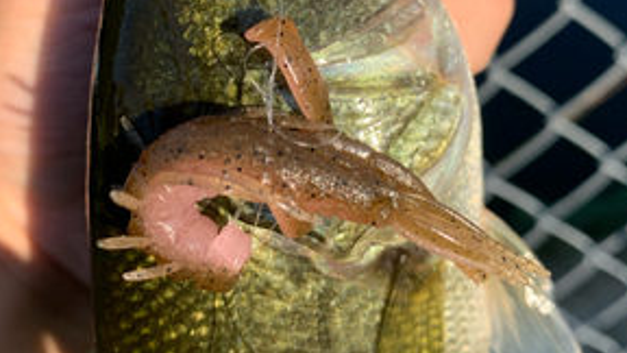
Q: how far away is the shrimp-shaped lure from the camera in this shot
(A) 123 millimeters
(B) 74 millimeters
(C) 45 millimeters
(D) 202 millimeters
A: (A) 123 millimeters
